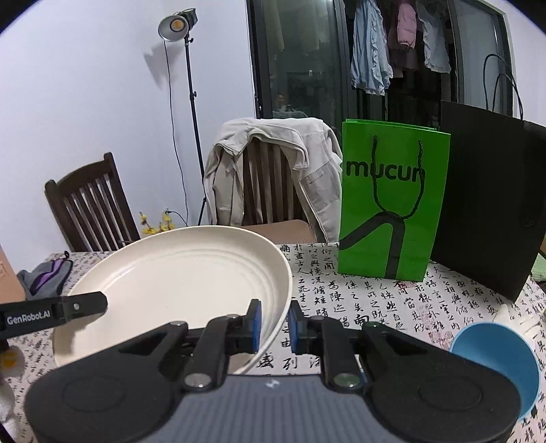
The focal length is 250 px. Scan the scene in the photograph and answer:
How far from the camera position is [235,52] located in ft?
4.348

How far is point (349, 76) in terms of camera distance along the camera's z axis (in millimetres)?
1480

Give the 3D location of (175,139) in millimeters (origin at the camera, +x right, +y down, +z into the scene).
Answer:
(-654, -711, 1490)

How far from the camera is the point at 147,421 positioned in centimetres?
3.7

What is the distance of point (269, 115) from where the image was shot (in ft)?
5.429

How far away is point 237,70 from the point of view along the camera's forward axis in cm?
139.6

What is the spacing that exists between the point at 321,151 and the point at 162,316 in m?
0.988

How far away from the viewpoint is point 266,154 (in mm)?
1082

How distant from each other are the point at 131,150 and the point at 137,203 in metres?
0.303

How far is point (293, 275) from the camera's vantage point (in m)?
0.480

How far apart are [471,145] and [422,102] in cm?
336.5

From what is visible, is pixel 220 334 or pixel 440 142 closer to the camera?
pixel 220 334

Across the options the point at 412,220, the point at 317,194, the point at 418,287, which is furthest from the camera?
the point at 317,194

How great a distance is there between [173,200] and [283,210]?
890mm

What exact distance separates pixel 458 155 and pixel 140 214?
56.33 inches

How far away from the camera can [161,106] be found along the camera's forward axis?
1390 mm

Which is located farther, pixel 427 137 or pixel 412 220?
pixel 412 220

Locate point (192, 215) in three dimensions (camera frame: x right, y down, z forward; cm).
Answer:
(-58.9, -22.5, 177.2)

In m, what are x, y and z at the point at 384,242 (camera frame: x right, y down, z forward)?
(0.193, -0.006, 0.414)

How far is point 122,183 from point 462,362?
1378mm

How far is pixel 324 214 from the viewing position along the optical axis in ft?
3.622

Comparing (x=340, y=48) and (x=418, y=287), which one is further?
(x=340, y=48)

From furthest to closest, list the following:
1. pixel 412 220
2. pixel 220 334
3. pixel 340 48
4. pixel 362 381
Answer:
pixel 340 48
pixel 412 220
pixel 220 334
pixel 362 381
